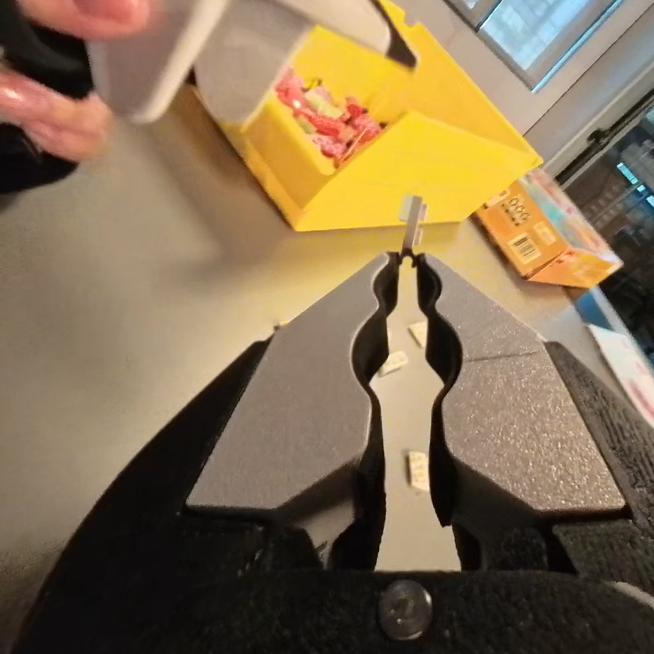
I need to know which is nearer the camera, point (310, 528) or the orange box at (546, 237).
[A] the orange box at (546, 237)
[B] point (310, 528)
B
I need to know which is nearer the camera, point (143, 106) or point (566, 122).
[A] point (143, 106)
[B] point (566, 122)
A
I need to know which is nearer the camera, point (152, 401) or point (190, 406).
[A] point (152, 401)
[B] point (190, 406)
B
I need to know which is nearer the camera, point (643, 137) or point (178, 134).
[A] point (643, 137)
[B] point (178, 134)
B
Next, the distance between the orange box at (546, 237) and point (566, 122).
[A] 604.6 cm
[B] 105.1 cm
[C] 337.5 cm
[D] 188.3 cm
C
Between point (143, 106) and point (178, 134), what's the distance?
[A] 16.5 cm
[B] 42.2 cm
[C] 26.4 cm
A
